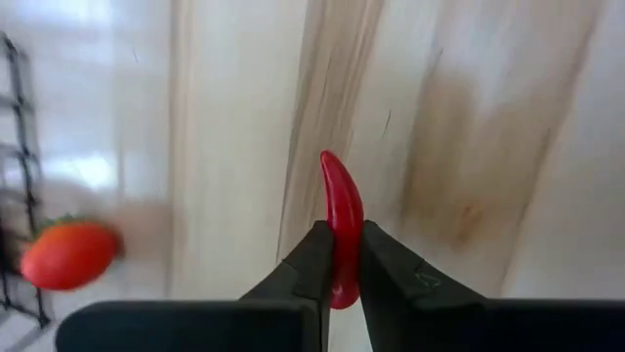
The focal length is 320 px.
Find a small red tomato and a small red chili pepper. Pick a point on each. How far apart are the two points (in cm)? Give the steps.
Small red tomato: pixel (64, 255), depth ≈ 13.9 cm
Small red chili pepper: pixel (341, 209), depth ≈ 10.2 cm
Gap across the image ≈ 12.2 cm
Depth gap = 13.9 - 10.2 = 3.7 cm
Distance = √(gap across the image² + depth gap²) = √(12.2² + 3.7²) = 12.7 cm
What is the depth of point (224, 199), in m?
0.137
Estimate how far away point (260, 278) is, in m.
0.140
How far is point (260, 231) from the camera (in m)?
0.135
